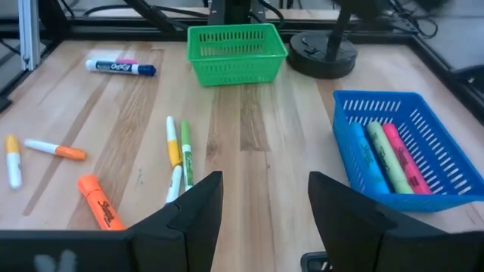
In which lateral direction, left or right, does the blue bin located at x=409, y=151 sit relative to the gripper? -> right
By how much should the gripper move forward to bring its tips level with the blue bin located at x=409, y=151? Answer in millimeters. Roughly is fine. Just the number. -> 190
